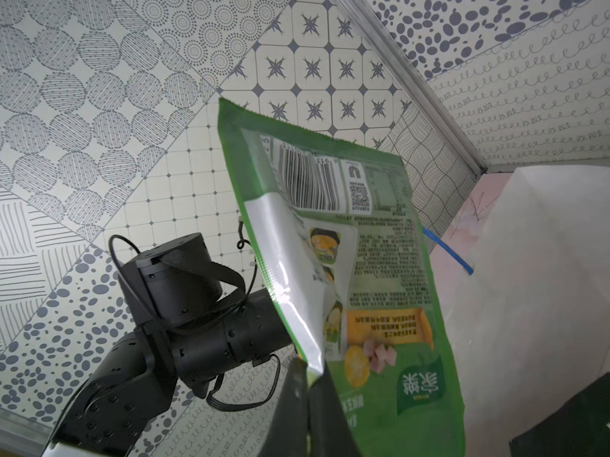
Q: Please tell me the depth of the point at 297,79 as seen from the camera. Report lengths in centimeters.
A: The point at 297,79 lies at roughly 53.5 cm from the camera.
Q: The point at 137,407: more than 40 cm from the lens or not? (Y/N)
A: N
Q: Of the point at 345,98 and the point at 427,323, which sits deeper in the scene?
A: Comparing how far the point at 345,98 and the point at 427,323 are from the camera, the farther is the point at 345,98.
